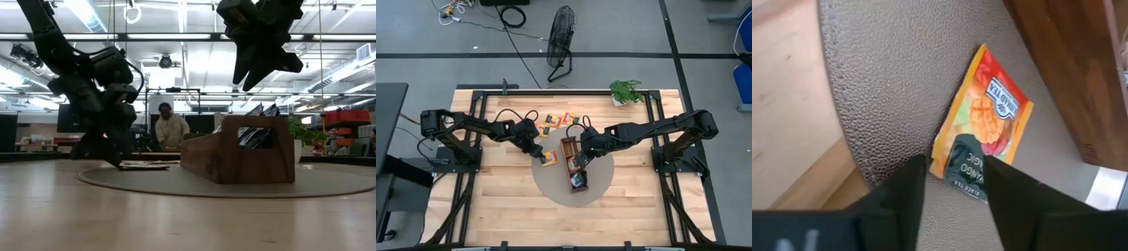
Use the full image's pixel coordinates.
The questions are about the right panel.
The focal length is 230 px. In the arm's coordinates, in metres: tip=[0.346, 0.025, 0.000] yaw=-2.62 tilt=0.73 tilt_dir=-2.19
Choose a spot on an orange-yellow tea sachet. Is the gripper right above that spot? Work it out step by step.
Orange-yellow tea sachet: pixel (985, 132)
Going straight down, the gripper lands at: (948, 165)
Gap right in the image ≈ 0.025 m
Gap up in the image ≈ 0.015 m
Image right, in the arm's axes = (cos(yaw), sin(yaw)) = (cos(-2.62), sin(-2.62)) = (-0.867, -0.498)
Image up, in the arm's axes = (-sin(yaw), cos(yaw)) = (0.498, -0.867)
Move = gap right × image right + gap up × image up = 0.025 × (-0.867, -0.498) + 0.015 × (0.498, -0.867) = (-0.014, -0.025) m
Target = tip + move = (0.346, 0.025) + (-0.014, -0.025) = (0.332, 0.000) m
Length of the move = √((-0.014)² + (-0.025)²) = 0.029 m
Lined up (within 0.02 m)? 0.029 ≥ 0.02, so no
